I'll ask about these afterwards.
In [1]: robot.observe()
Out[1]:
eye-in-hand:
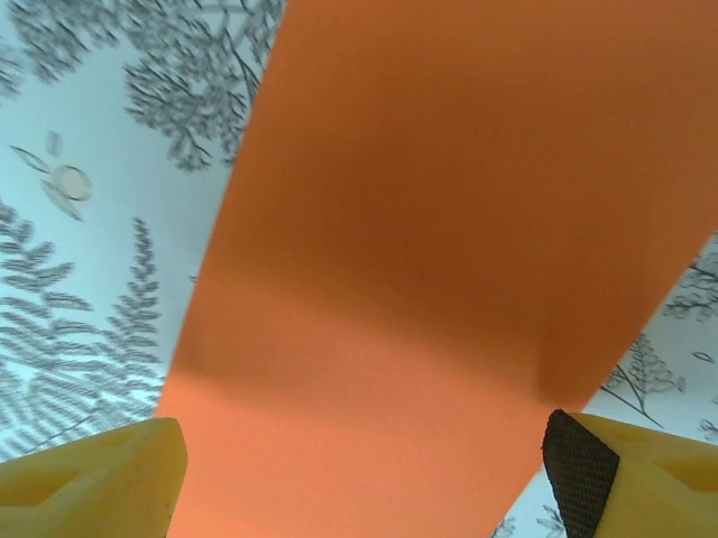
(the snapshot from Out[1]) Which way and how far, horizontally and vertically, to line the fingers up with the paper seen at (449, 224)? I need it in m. right: 0.017 and up: 0.041
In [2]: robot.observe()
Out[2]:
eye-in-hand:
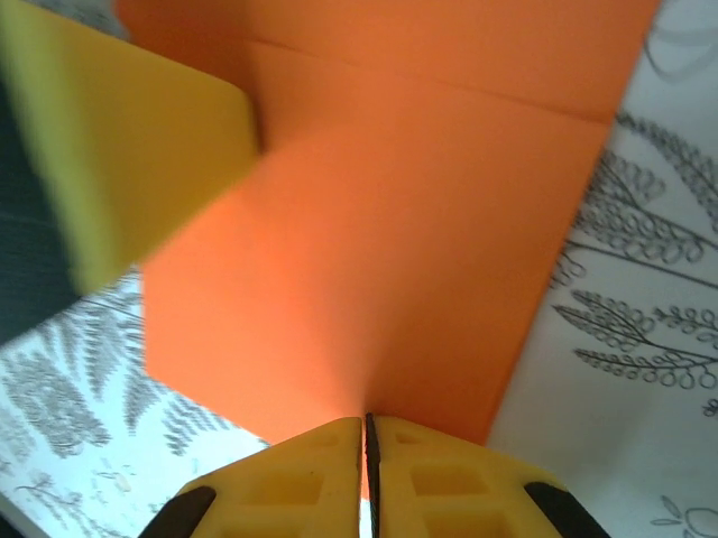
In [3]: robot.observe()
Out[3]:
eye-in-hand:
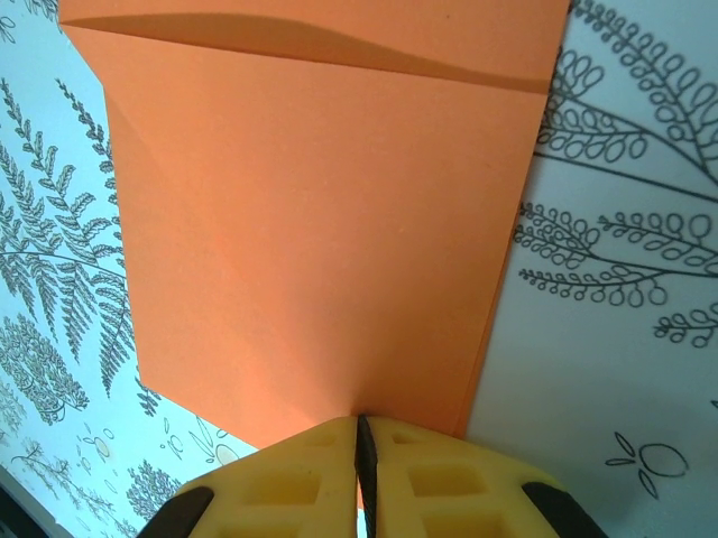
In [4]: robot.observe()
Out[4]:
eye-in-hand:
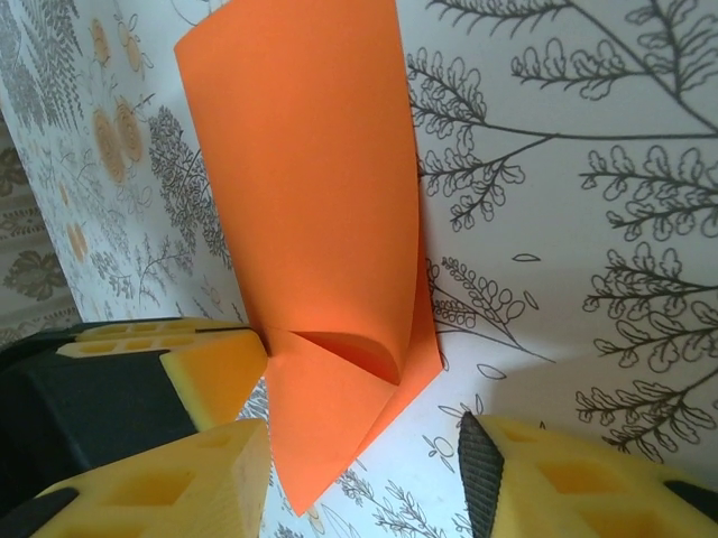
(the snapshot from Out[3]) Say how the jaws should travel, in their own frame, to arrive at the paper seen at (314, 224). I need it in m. left: 0.010, up: 0.045 and forward: 0.007
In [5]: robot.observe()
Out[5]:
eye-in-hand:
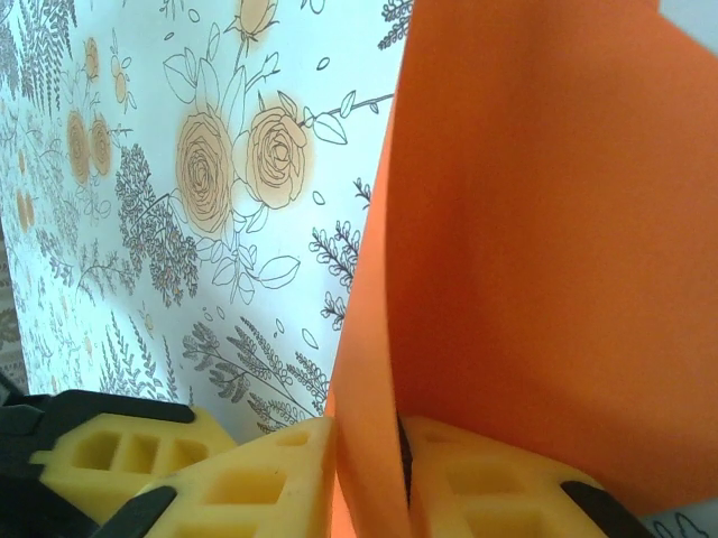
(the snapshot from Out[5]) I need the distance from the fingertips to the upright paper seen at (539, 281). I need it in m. 0.050
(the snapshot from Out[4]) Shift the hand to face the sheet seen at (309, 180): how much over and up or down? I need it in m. left: 0.015 and up: 0.045
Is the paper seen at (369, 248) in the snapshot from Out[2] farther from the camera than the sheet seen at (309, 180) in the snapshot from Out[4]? No.
